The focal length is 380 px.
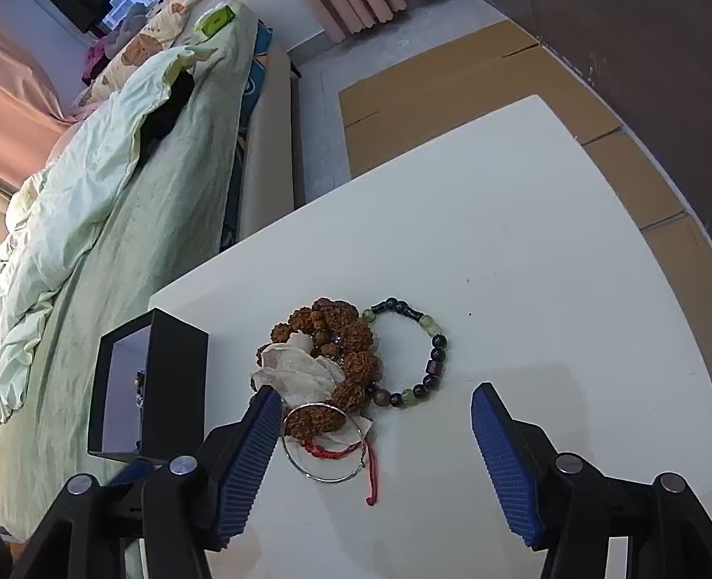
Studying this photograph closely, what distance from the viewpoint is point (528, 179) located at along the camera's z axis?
218 millimetres

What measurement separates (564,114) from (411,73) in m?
0.56

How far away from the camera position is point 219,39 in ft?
3.04

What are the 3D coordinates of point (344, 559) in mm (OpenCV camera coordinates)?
(-9, 154, 177)

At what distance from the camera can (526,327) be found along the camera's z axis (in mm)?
185

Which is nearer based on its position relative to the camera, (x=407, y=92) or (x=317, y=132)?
(x=407, y=92)

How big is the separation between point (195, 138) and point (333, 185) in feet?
1.52

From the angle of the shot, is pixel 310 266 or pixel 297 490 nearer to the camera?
pixel 297 490

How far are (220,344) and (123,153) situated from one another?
59.8 centimetres

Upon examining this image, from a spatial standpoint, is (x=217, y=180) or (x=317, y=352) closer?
(x=317, y=352)

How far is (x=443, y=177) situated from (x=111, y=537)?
0.873ft

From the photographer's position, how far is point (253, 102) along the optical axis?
898mm

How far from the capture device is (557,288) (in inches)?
7.20

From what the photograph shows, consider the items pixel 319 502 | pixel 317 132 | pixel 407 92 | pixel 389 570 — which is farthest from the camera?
pixel 317 132

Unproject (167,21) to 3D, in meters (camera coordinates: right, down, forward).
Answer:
(-0.848, -1.177, 1.209)

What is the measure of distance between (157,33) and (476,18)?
135.7 centimetres

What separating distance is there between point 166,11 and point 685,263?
198.6 centimetres

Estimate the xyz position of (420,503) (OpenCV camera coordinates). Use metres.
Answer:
(0.032, 0.112, 0.174)

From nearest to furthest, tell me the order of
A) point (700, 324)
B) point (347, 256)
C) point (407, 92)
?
point (347, 256) → point (700, 324) → point (407, 92)

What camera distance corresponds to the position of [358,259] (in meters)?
0.26

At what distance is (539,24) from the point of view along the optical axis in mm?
797

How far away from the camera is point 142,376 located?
0.31 metres

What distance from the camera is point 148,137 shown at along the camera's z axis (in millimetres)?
672
